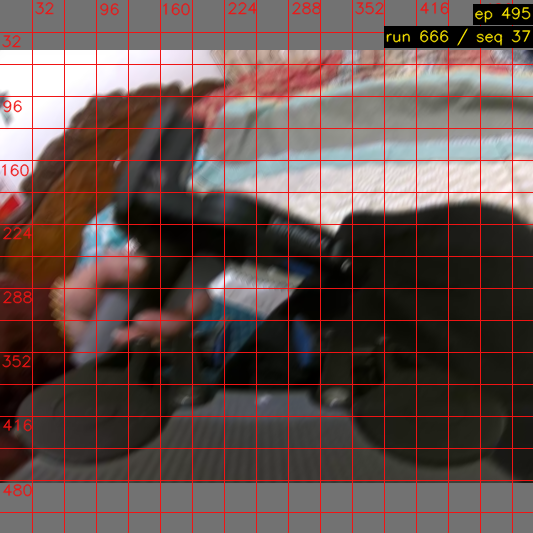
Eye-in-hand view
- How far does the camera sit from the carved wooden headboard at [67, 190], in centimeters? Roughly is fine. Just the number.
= 72
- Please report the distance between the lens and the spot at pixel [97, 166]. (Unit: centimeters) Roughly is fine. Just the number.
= 79
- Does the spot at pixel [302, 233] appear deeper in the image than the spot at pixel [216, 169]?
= No.
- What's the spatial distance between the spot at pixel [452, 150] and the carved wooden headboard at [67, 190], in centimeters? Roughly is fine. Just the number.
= 115
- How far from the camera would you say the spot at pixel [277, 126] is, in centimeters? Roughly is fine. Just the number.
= 66
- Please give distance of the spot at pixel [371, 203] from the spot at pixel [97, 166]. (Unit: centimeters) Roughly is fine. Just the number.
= 98
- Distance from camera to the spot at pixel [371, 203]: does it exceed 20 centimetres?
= Yes.
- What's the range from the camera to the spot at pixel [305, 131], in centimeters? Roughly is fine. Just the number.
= 59
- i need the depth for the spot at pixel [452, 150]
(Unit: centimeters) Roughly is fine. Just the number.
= 30
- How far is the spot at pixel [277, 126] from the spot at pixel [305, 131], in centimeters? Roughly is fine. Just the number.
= 11
